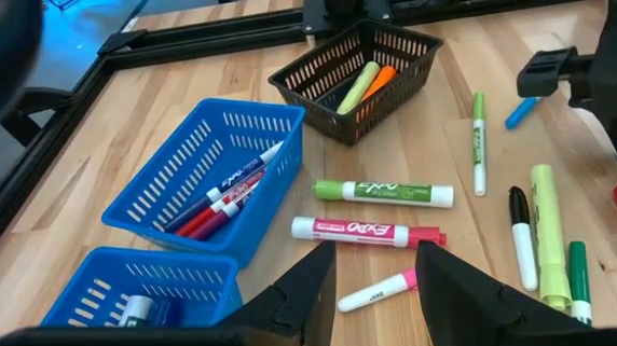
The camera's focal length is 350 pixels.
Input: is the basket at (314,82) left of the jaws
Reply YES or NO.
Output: YES
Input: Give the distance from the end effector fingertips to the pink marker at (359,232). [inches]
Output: ~6 inches
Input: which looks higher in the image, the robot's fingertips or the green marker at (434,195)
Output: the green marker at (434,195)
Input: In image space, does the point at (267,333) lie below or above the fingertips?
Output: below
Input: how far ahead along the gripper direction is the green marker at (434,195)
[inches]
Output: ~7 inches
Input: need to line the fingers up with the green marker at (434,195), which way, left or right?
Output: right
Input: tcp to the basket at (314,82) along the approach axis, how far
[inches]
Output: ~13 inches
